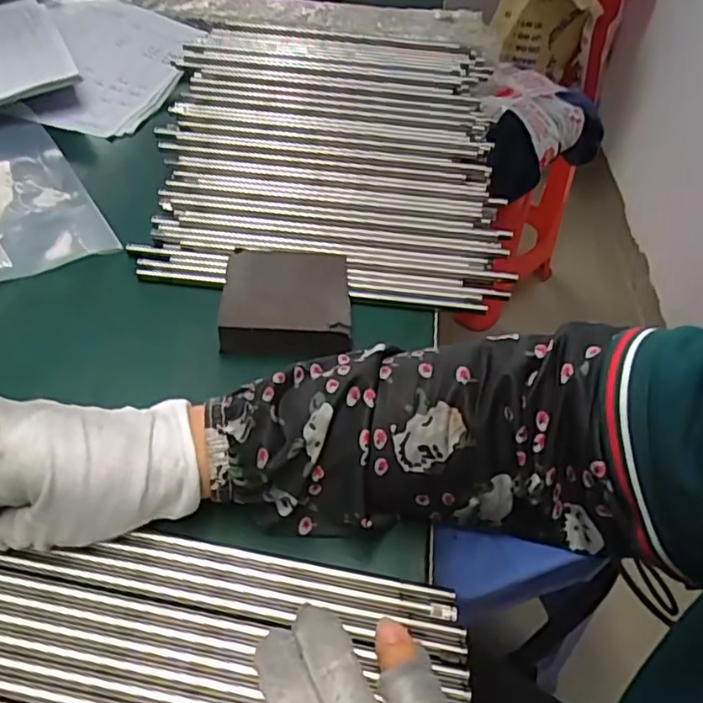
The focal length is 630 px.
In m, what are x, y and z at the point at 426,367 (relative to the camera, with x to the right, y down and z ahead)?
(0.035, 0.007, 0.296)

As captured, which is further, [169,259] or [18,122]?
[18,122]

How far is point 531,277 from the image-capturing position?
5.411 ft

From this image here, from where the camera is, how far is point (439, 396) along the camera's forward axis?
0.288 meters

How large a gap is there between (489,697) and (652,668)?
219 mm

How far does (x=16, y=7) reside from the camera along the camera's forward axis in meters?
0.672

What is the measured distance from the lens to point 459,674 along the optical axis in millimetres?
265

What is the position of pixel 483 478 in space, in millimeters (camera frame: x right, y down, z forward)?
(60, 59, 293)

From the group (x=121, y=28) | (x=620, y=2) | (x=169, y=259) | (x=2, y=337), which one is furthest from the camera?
(x=620, y=2)

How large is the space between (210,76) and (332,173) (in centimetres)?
14.7

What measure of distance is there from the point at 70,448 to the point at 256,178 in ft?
0.957

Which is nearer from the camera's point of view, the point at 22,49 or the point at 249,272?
the point at 249,272

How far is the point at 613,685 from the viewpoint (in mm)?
1186

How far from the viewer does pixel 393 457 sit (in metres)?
0.290

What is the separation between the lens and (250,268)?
0.397 meters

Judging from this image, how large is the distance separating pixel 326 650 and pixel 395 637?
0.096 ft

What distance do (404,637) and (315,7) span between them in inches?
28.50

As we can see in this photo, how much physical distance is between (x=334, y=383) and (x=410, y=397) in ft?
0.120

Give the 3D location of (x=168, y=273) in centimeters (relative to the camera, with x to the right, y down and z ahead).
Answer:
(-12.9, -5.5, 43.2)

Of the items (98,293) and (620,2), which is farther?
(620,2)

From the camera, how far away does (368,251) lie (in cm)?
46.4

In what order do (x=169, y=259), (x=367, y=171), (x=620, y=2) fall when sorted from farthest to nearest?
(x=620, y=2), (x=367, y=171), (x=169, y=259)

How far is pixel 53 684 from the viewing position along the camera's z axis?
0.795 ft
